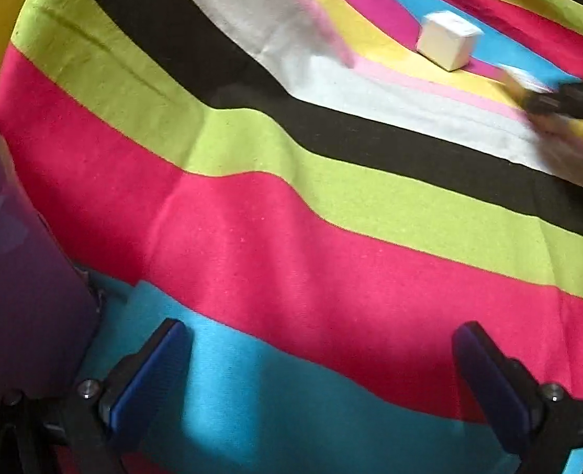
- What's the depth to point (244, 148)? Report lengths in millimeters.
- It's about 156 millimeters away.
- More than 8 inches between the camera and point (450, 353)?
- No.
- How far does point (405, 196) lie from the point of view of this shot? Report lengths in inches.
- 5.8 inches.
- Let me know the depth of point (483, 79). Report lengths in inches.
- That's 8.7 inches.
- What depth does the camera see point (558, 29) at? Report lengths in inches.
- Roughly 8.3 inches.
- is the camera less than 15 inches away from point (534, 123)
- Yes.
